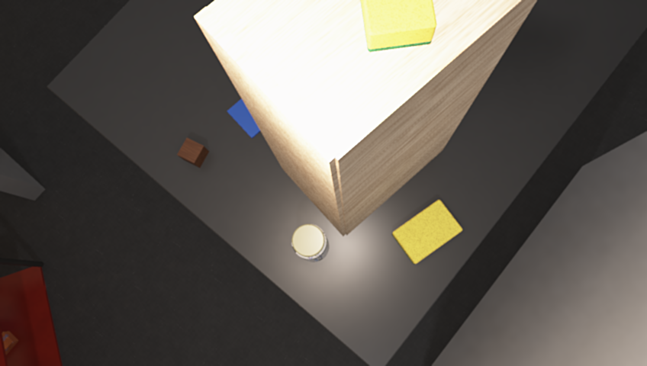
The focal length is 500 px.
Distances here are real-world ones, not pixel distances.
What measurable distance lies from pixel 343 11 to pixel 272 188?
61.7 centimetres

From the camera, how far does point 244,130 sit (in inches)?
41.82

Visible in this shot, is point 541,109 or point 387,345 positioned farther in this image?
point 541,109

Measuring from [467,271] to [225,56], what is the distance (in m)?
1.534

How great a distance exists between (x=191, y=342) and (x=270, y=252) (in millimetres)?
995

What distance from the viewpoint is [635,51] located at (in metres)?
1.954

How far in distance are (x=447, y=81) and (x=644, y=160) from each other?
42.02 inches

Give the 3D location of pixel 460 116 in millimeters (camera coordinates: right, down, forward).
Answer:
(218, -106, 799)

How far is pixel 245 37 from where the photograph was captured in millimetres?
456

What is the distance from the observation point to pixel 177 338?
1826 mm

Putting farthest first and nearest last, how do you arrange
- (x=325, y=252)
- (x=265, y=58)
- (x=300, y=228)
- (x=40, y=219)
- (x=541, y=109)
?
(x=40, y=219), (x=541, y=109), (x=325, y=252), (x=300, y=228), (x=265, y=58)

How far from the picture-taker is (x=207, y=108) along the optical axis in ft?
3.551

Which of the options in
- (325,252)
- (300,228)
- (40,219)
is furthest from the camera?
(40,219)

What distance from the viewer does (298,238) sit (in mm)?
880

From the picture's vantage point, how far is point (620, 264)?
98.1 cm

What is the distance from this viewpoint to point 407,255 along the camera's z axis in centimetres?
97.5

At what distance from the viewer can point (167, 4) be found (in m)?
1.142

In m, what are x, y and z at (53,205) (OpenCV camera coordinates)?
(-1.059, 0.088, 1.961)

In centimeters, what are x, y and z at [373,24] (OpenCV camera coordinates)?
(4.1, -13.1, 41.5)

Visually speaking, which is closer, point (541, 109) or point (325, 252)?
point (325, 252)

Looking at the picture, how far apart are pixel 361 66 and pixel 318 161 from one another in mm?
96

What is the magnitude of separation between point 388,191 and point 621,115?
1.437 m

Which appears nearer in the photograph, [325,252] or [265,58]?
[265,58]
